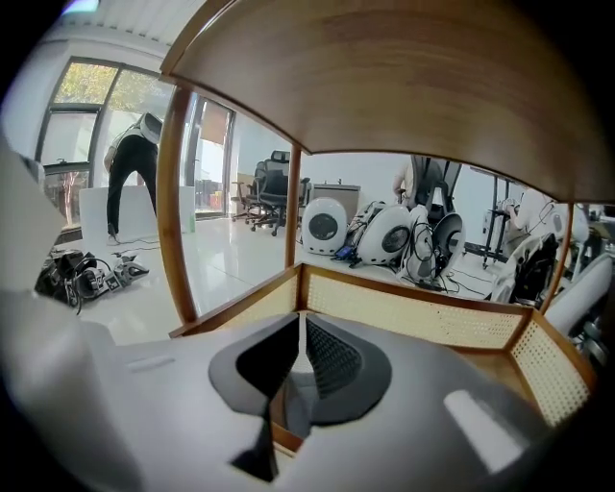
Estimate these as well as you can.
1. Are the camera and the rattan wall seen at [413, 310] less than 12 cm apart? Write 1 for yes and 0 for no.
0
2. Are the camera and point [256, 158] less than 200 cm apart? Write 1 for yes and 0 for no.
0
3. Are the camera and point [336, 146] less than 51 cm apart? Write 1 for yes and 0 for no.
1
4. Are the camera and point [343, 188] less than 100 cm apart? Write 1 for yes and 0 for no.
0
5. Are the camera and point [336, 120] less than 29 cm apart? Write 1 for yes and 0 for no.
1
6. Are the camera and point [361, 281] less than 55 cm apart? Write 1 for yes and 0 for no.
1
